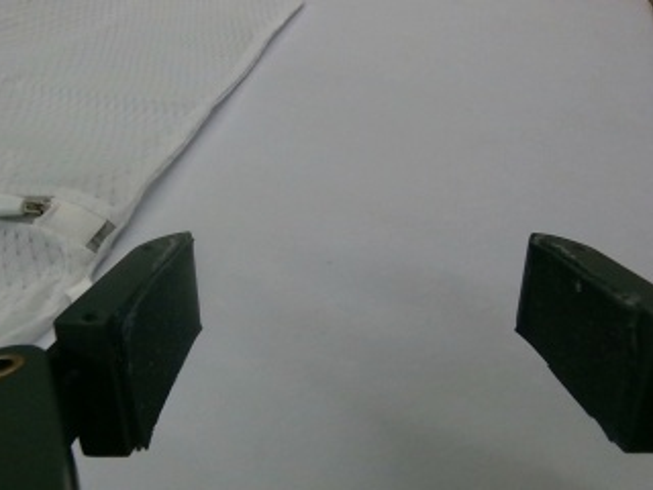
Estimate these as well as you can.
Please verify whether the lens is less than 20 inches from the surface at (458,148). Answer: Yes.
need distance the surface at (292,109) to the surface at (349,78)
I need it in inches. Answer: Roughly 1.9 inches.
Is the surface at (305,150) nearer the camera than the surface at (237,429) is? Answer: No.
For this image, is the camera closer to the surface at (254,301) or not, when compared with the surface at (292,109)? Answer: Yes.
